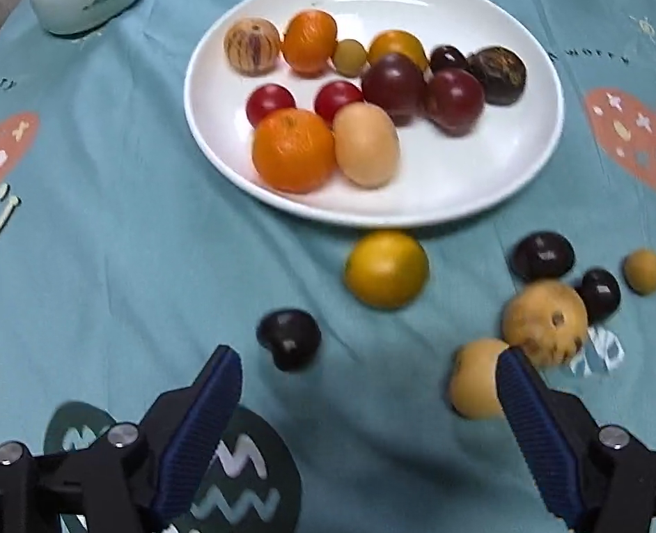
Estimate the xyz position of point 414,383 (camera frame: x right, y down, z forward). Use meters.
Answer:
(0.041, 0.058, 0.203)

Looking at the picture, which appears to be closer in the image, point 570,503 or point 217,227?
point 570,503

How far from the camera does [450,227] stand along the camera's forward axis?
23.7cm

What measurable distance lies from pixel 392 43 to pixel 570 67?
0.580 feet

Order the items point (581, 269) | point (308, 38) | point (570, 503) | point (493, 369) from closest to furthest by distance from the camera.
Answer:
point (570, 503)
point (493, 369)
point (581, 269)
point (308, 38)

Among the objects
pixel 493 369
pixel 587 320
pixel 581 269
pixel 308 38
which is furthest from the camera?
pixel 308 38

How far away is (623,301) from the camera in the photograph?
216 mm

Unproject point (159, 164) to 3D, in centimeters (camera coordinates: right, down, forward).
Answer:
(-11.1, -6.4, 25.8)

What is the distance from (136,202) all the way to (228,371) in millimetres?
178

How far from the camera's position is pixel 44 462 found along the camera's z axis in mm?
71

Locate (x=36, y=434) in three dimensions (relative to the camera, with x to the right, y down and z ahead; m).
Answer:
(-0.167, 0.097, 0.188)

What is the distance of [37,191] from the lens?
0.825ft

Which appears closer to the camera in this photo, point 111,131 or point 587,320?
point 587,320

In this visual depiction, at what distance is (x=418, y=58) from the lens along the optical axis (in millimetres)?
252

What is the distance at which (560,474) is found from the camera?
0.069 metres

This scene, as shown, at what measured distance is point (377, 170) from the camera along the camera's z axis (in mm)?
224

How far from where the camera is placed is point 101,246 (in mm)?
234

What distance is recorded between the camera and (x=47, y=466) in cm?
7.0

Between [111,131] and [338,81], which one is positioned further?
[111,131]

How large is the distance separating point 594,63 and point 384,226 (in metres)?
0.284

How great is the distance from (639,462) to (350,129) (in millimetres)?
196

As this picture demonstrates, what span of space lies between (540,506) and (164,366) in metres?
0.204

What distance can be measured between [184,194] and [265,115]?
0.068m
